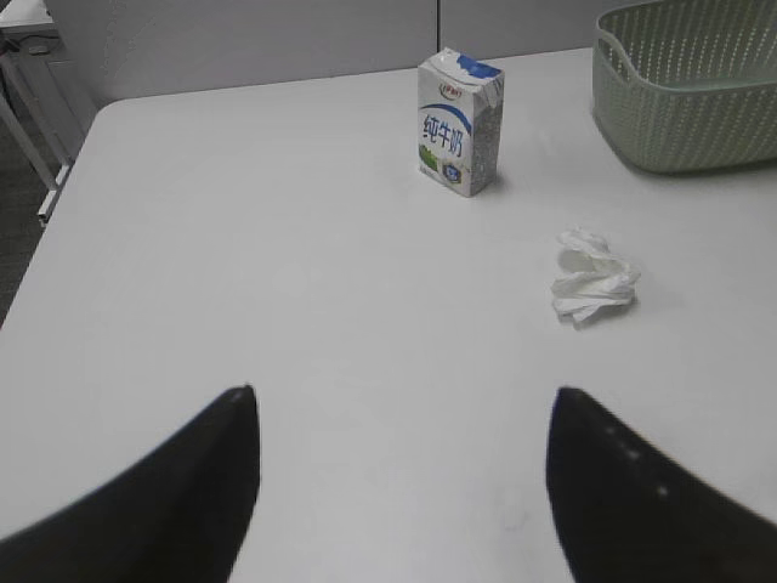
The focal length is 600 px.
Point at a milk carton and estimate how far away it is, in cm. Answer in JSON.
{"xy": [461, 123], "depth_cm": 46.4}
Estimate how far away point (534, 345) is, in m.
0.402
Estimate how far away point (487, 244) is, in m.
0.472
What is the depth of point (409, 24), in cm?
64.5
